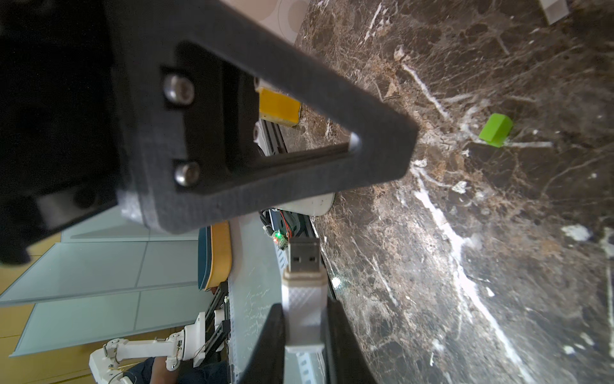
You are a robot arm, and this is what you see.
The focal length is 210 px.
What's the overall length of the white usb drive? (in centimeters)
Approx. 4.8 cm.
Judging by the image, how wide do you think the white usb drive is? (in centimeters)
Approx. 1.8 cm.
